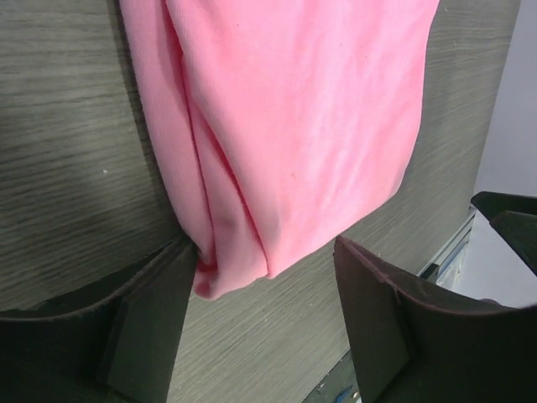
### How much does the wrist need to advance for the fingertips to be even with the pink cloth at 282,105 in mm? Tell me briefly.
42 mm in the pointing direction.

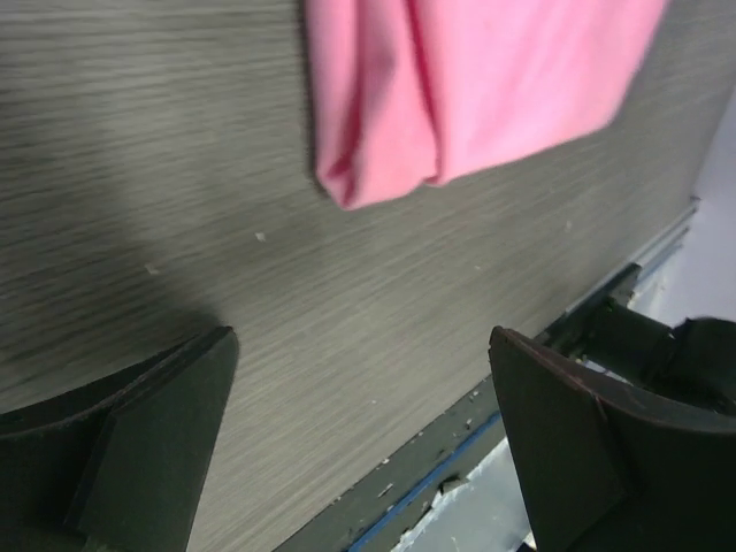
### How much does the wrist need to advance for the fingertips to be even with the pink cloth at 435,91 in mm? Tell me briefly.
55 mm in the pointing direction.

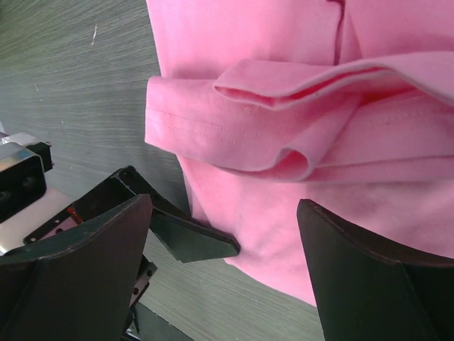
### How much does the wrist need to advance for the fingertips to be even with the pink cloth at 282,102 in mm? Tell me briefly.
13 mm in the pointing direction.

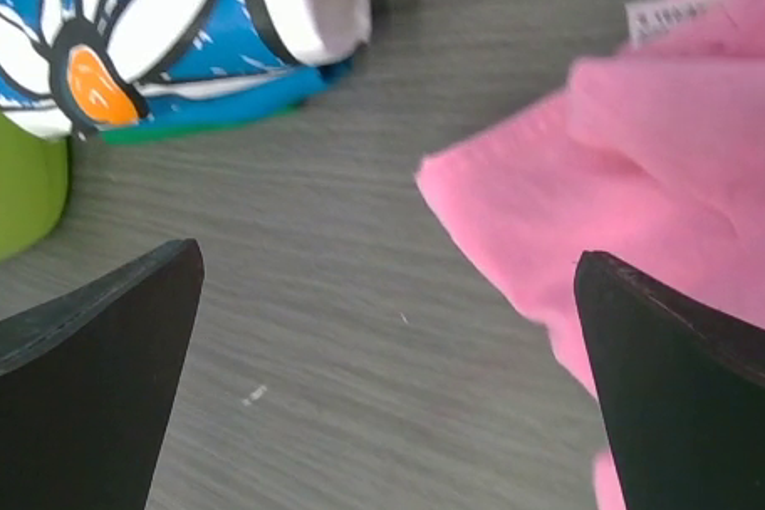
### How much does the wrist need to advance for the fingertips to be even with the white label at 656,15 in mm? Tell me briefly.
82 mm in the pointing direction.

